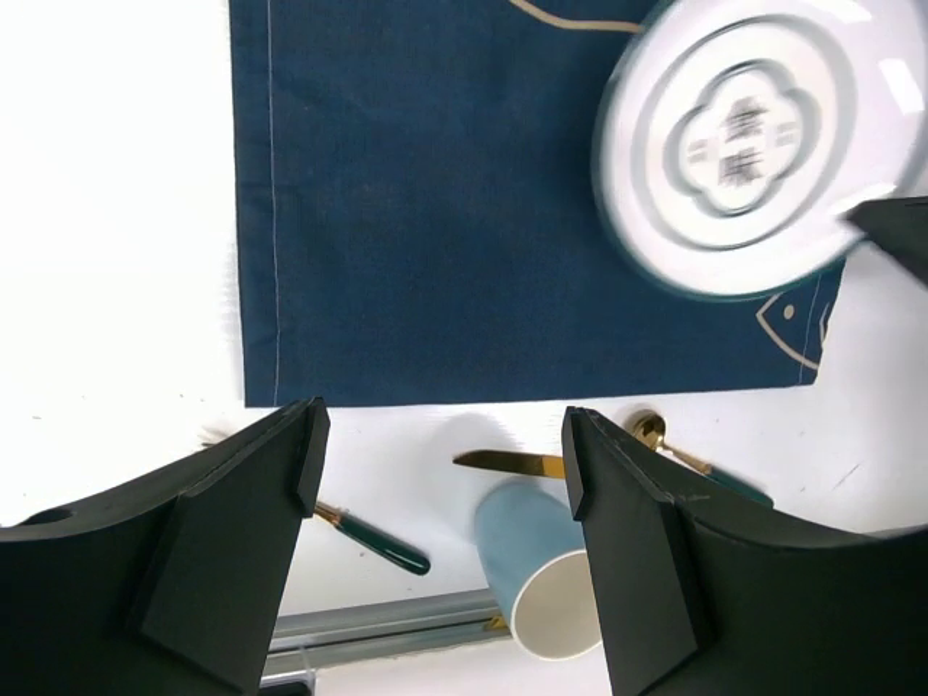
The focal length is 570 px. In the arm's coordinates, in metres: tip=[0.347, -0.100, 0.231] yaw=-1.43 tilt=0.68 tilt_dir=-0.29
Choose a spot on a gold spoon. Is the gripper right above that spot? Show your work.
Gold spoon: at (648, 427)
Spot straight below the gripper: (343, 290)
Gap right in the picture: about 0.229 m
Gap up in the picture: about -0.118 m
Picture right, in the arm's axes = (cos(yaw), sin(yaw)) = (cos(-1.43), sin(-1.43)) = (0.140, -0.990)
Picture up, in the arm's axes = (-sin(yaw), cos(yaw)) = (0.990, 0.140)
Move = gap right * picture right + gap up * picture up = 0.229 * (0.140, -0.990) + (-0.118) * (0.990, 0.140) = (-0.085, -0.243) m
Target = tip + move = (0.347, -0.100) + (-0.085, -0.243) = (0.262, -0.343) m
Length of the move = sqrt((-0.085)^2 + (-0.243)^2) = 0.257 m
Lined up (within 0.02 m)? 0.257 >= 0.02, so no
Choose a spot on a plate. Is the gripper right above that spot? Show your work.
Plate: at (756, 116)
Spot straight below the gripper: (343, 290)
Gap right in the picture: about 0.211 m
Gap up in the picture: about 0.097 m
Picture right, in the arm's axes = (cos(yaw), sin(yaw)) = (cos(-1.43), sin(-1.43)) = (0.140, -0.990)
Picture up, in the arm's axes = (-sin(yaw), cos(yaw)) = (0.990, 0.140)
Move = gap right * picture right + gap up * picture up = 0.211 * (0.140, -0.990) + 0.097 * (0.990, 0.140) = (0.126, -0.195) m
Target = tip + move = (0.347, -0.100) + (0.126, -0.195) = (0.473, -0.295) m
Length of the move = sqrt(0.126^2 + (-0.195)^2) = 0.232 m
Lined up (within 0.02 m)? 0.232 >= 0.02, so no
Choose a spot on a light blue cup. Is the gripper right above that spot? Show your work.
Light blue cup: at (529, 540)
Spot straight below the gripper: (343, 290)
Gap right in the picture: about 0.101 m
Gap up in the picture: about -0.156 m
Picture right, in the arm's axes = (cos(yaw), sin(yaw)) = (cos(-1.43), sin(-1.43)) = (0.140, -0.990)
Picture up, in the arm's axes = (-sin(yaw), cos(yaw)) = (0.990, 0.140)
Move = gap right * picture right + gap up * picture up = 0.101 * (0.140, -0.990) + (-0.156) * (0.990, 0.140) = (-0.140, -0.122) m
Target = tip + move = (0.347, -0.100) + (-0.140, -0.122) = (0.207, -0.222) m
Length of the move = sqrt((-0.140)^2 + (-0.122)^2) = 0.186 m
Lined up (within 0.02 m)? 0.186 >= 0.02, so no
